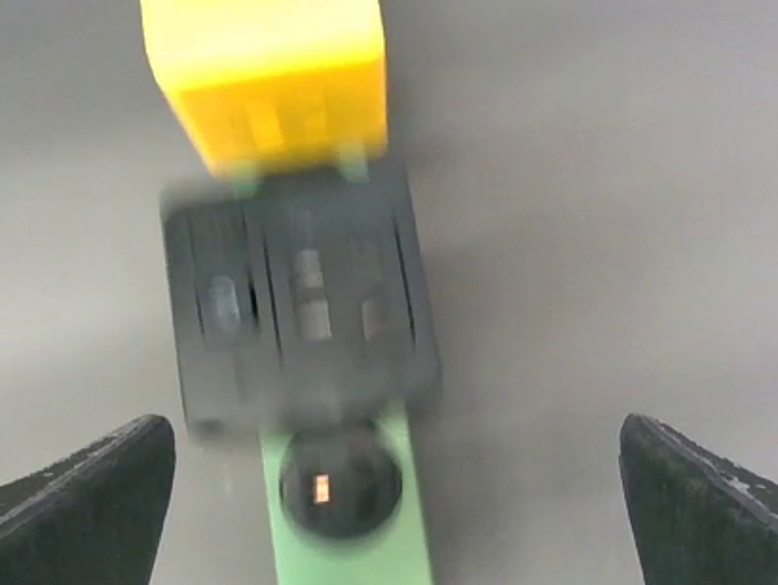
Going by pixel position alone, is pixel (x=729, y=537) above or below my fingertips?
Below
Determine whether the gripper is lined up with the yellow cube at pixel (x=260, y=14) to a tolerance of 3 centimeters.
No
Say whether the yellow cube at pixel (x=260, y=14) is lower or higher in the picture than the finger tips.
Higher
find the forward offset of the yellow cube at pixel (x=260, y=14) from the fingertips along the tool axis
10.0 centimeters
